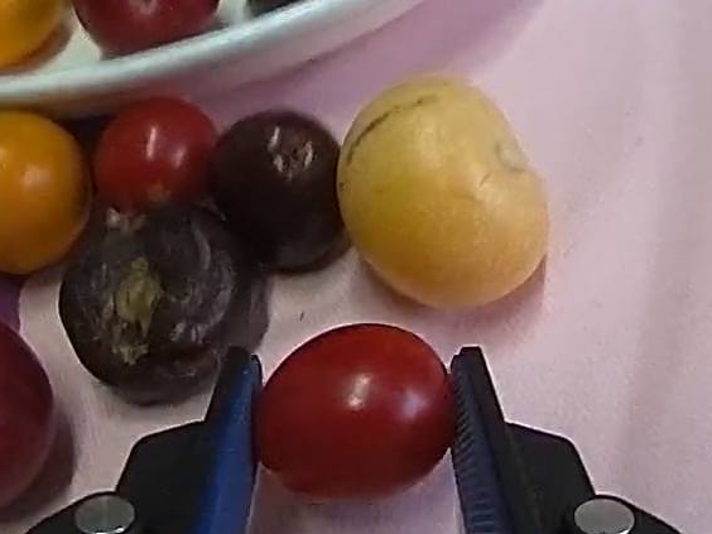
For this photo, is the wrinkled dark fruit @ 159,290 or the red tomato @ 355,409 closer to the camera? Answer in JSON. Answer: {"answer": "red tomato"}
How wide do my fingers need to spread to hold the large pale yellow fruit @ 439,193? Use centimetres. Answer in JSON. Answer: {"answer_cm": 3}
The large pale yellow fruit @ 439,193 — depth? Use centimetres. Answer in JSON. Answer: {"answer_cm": 13}
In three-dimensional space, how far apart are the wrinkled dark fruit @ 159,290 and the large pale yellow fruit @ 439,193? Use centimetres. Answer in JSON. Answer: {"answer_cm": 6}
